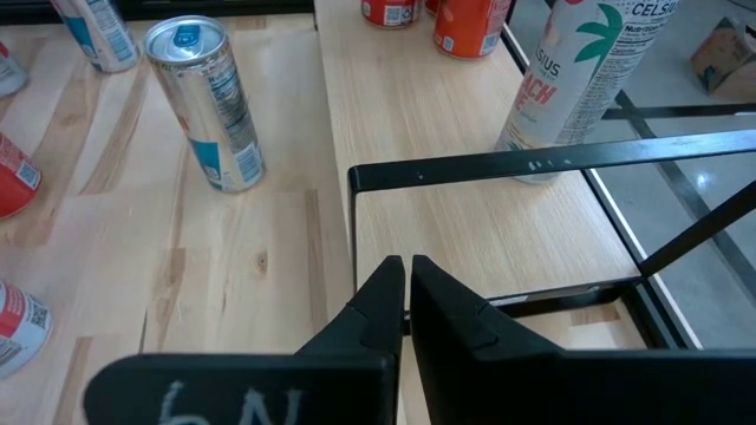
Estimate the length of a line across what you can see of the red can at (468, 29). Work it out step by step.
Real size ≈ 6.3 cm
Endpoints: (435, 29), (501, 29)
Size in pixels = 501 - 435 = 66 px
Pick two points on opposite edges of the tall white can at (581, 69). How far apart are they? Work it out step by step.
Real size ≈ 5.5 cm
Endpoints: (540, 41), (616, 94)
Size in pixels = √((616 - 540)² + (94 - 41)²) = 93 px
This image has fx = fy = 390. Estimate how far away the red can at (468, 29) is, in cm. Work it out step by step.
Distance = focal length · real size / size in pixels = 390 · 6.3 / 66 = 37.2 cm
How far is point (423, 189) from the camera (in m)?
0.29
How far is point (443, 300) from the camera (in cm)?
7.6
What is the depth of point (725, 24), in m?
1.72
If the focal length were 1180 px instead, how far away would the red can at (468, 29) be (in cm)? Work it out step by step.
Distance = focal length · real size / size in pixels = 1180 · 6.3 / 66 = 112.6 cm
